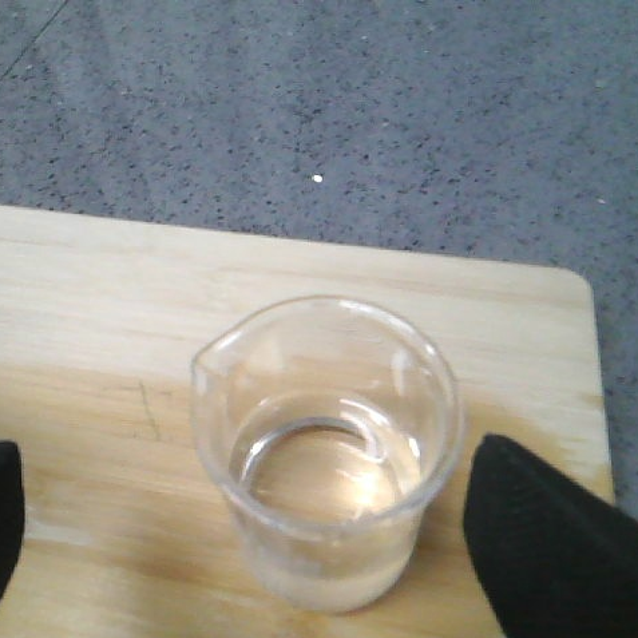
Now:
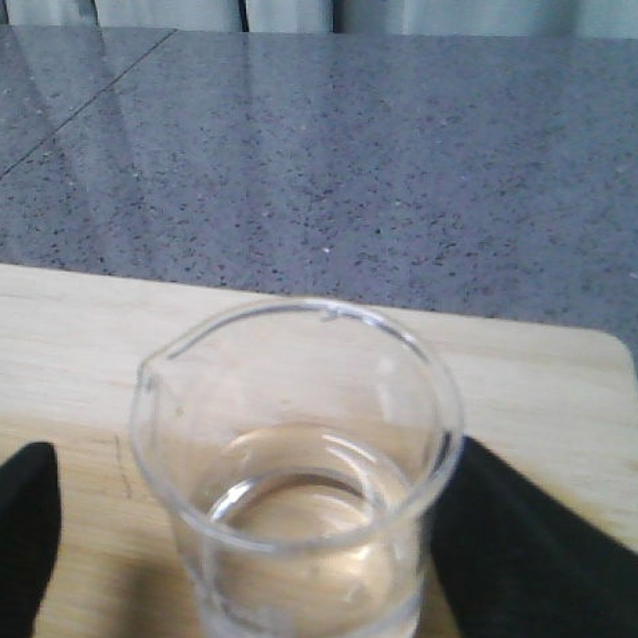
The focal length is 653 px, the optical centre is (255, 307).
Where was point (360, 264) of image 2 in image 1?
[349, 193]
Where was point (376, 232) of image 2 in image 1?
[364, 157]
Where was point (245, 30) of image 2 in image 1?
out of view
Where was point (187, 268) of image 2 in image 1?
[185, 200]
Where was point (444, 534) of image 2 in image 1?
on the gripper
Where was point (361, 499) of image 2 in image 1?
[358, 448]
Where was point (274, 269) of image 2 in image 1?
[268, 200]
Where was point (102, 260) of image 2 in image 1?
[101, 192]
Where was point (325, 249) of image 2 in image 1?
[316, 177]
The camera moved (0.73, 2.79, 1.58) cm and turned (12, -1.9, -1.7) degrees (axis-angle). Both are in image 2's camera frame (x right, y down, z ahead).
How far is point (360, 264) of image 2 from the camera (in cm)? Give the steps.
Match in image 1: (349, 193)
Lens distortion: small
With the camera's turn undone = (349, 193) rotated by (-12, 1.9, 1.7) degrees = (371, 334)
Disparity in y = 334 - 264 = 70 px
Pixels from centre = 334 - 307 = 27 px
Depth = (focal length * move down - pixels from centre * move ahead) / disparity = (653 * 2.79 - 27 * 1.58) / 70 = (1821.87 - 42.66) / 70 = 1779.21 / 70 = 25.4 cm
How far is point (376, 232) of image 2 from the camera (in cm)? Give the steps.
Match in image 1: (364, 157)
Lens distortion: small
With the camera's turn undone = (364, 157) rotated by (-12, 1.9, 1.7) degrees = (386, 299)
Disparity in y = 299 - 232 = 67 px
Pixels from centre = 299 - 307 = -8 px
Depth = (focal length * move down - pixels from centre * move ahead) / disparity = (653 * 2.79 - (-8) * 1.58) / 67 = (1821.87 - (-12.64)) / 67 = 1834.51 / 67 = 27.4 cm
